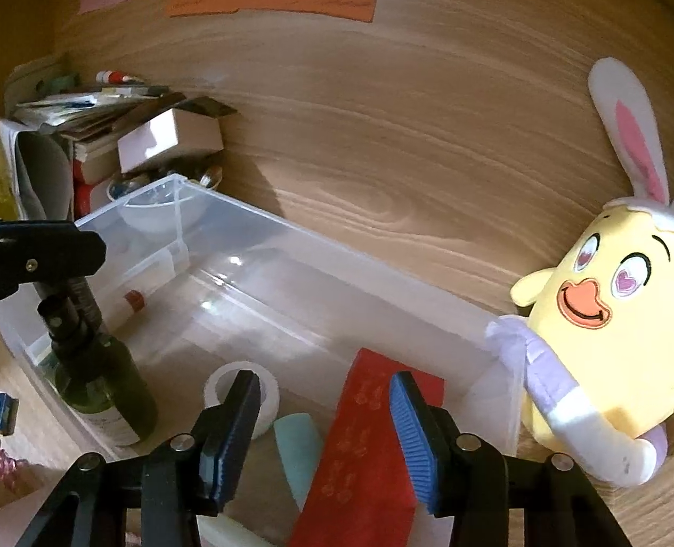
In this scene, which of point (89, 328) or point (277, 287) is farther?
point (277, 287)

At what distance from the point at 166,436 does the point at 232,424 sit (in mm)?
98

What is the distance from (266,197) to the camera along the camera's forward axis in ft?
0.996

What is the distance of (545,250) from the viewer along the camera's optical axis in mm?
241

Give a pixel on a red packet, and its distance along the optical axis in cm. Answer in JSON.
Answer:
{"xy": [366, 478], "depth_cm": 13.1}

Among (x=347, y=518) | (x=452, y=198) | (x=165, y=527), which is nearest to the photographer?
(x=165, y=527)

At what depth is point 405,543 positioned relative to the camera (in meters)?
0.111

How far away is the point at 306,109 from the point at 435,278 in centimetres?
18.5

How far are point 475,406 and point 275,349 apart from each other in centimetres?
13.1

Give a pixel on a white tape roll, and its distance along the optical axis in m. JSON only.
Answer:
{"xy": [269, 396], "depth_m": 0.152}

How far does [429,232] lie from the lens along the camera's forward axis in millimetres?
273

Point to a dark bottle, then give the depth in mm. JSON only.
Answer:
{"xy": [102, 371], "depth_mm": 103}

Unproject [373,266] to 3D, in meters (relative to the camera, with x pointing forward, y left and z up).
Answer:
(0.179, -0.020, 0.004)

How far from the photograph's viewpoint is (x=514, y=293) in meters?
0.254

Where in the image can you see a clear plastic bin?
(275, 259)

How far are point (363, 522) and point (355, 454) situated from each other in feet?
0.113

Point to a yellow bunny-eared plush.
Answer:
(631, 329)

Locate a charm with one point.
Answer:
(3, 462)

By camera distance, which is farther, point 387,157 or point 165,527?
point 387,157

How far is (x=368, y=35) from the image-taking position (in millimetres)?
201

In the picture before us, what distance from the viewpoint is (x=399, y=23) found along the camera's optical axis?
0.188 metres

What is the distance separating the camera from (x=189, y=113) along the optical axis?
0.762ft

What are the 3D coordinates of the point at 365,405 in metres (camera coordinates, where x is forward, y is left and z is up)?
(0.159, -0.015, -0.067)
